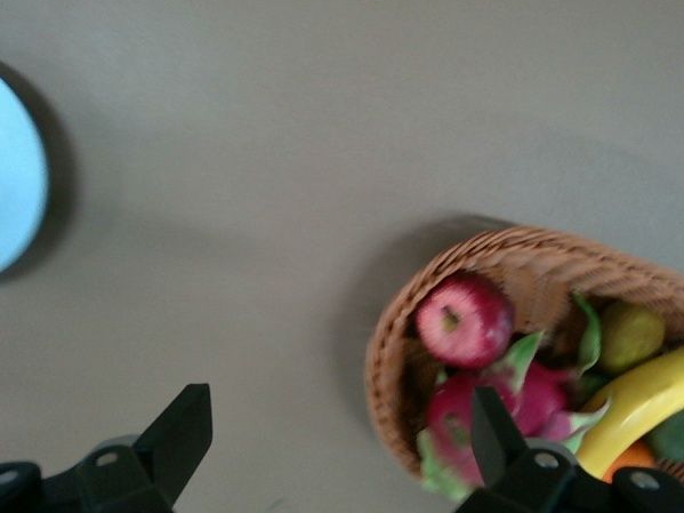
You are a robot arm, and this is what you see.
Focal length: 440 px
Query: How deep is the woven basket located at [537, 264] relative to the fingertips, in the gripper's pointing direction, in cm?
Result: 22.1 centimetres.
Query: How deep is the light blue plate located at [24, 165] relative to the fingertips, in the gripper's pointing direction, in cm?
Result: 19.4 centimetres.
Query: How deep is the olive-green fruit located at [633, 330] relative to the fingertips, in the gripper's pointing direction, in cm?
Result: 20.2 centimetres.
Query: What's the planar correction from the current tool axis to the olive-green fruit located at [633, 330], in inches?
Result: 9.1 inches to the right; 1.1 inches down.
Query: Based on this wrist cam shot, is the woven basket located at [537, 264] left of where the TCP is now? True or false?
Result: False.
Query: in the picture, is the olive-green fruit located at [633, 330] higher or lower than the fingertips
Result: Higher.
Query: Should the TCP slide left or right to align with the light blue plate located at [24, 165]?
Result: Left.
